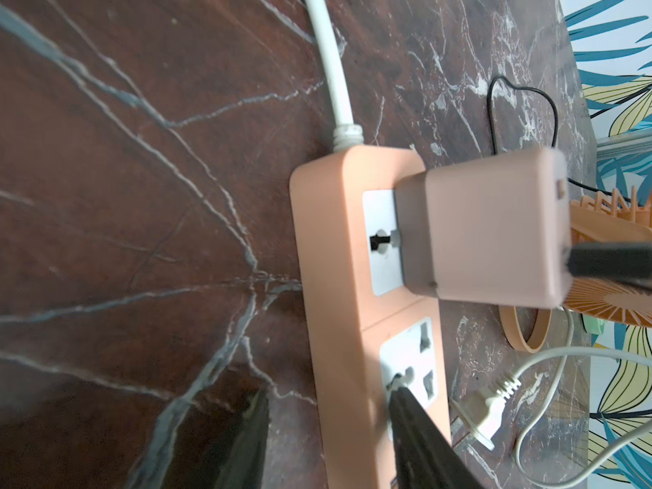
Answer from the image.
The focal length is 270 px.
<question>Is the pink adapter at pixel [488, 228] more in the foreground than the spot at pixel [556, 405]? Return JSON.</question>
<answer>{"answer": true}</answer>
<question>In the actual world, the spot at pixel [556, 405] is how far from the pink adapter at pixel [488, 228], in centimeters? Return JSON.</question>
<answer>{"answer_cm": 43.1}</answer>
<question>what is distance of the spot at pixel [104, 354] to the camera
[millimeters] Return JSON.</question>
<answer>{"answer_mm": 72}</answer>
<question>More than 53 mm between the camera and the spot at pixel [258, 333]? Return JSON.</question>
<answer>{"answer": true}</answer>
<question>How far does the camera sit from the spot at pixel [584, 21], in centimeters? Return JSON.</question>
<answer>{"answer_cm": 45.4}</answer>
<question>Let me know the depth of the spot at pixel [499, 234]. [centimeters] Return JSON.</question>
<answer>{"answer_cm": 7.4}</answer>
